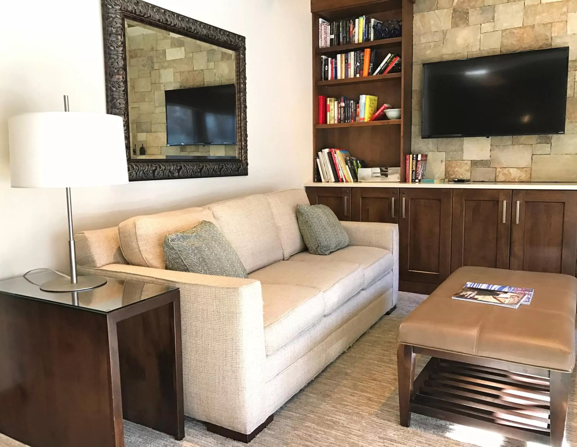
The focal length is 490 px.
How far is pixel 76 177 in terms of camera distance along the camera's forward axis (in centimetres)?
164

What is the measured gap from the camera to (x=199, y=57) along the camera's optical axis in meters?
2.99

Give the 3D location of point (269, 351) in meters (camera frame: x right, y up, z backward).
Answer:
(-0.07, -0.49, -1.87)

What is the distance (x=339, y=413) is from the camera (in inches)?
80.0

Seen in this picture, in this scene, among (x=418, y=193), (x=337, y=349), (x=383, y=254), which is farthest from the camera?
(x=418, y=193)

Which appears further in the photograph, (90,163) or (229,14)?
(229,14)

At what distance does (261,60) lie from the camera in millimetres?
3604

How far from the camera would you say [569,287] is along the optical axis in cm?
238

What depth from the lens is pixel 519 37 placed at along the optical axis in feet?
12.3

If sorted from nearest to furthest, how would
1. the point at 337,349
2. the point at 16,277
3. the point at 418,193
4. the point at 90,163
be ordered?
the point at 90,163 → the point at 16,277 → the point at 337,349 → the point at 418,193

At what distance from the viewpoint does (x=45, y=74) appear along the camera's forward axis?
7.07ft

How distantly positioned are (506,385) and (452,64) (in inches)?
104

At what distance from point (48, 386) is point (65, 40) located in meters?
1.51

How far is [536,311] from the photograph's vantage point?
6.50 feet

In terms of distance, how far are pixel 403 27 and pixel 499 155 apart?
50.3 inches

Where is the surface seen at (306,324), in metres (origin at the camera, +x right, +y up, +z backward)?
(0.08, -0.44, -2.11)

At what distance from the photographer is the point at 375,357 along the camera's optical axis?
102 inches

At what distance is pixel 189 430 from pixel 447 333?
3.50ft

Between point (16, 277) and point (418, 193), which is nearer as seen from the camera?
point (16, 277)

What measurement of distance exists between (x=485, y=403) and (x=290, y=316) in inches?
33.0

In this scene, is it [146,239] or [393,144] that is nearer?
[146,239]

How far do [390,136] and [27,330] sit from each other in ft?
10.9

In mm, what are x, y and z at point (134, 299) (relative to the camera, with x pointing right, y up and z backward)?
(-520, -255, -1643)
